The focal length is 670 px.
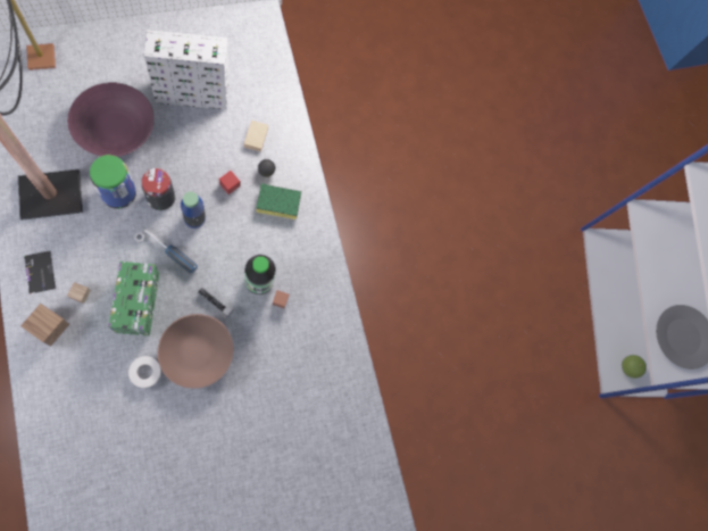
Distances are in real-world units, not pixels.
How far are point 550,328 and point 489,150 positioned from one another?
2.269ft

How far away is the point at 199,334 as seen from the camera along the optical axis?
141.6cm

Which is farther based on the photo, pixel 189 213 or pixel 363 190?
pixel 363 190

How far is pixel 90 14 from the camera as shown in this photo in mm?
1543

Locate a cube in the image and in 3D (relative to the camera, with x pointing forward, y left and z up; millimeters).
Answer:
[230,182], at (1481, 275, 185)

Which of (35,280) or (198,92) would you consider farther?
(198,92)

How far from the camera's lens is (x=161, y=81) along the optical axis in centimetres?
144.3

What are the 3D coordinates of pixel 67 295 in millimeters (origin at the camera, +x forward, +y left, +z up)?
(1369, 584, -60)

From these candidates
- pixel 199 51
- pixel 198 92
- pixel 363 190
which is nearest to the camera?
pixel 199 51

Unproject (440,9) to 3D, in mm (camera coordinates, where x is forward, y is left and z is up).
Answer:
(2637, -346, 1024)

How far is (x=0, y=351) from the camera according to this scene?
2062mm

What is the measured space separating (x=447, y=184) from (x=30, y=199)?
1.46m

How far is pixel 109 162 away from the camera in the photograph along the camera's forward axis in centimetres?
135.3

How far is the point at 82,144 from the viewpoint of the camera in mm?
1447

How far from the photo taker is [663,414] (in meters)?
2.34

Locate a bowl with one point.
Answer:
(196,350)

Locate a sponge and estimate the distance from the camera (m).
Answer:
(278,201), 1.492 m

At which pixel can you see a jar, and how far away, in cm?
(158,189), 138.0 cm

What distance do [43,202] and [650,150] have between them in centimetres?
220.6

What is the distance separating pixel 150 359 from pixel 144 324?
0.09 meters

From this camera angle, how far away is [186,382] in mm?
1369
